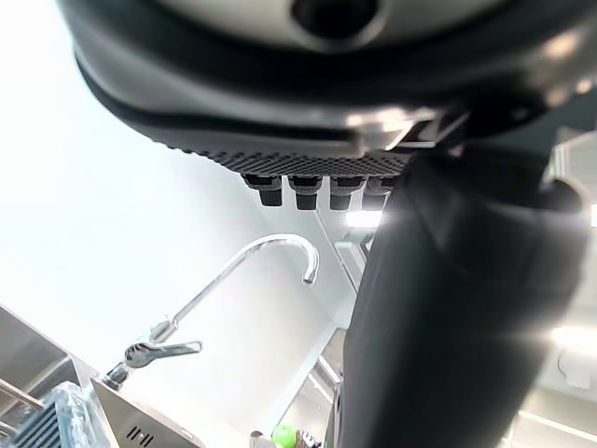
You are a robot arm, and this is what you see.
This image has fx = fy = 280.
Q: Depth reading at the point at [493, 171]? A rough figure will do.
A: 46 mm
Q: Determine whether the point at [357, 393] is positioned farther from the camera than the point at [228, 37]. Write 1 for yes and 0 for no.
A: 1
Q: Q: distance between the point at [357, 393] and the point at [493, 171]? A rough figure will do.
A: 55 mm
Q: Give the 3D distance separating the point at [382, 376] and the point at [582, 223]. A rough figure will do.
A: 44 mm
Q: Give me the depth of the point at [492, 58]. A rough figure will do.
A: 39 mm
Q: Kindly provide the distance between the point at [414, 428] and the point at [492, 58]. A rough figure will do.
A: 68 mm
